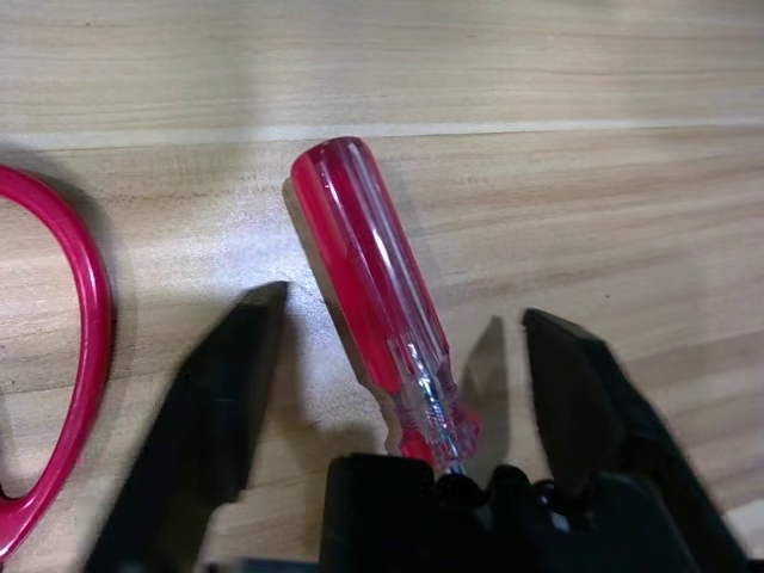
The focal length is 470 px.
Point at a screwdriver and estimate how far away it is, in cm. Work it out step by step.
Location: (371, 288)
Endpoints: (347, 324), (428, 292)
Span in the image = √((428 − 347)² + (324 − 292)²) = 87 px
True span ≈ 2.0 cm
Distance from the camera = focal length × true span ÷ span in the image = 470 × 2.0 ÷ 87 = 10.8 cm
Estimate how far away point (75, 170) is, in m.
0.117
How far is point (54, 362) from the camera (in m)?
0.110
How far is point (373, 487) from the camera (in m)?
0.062
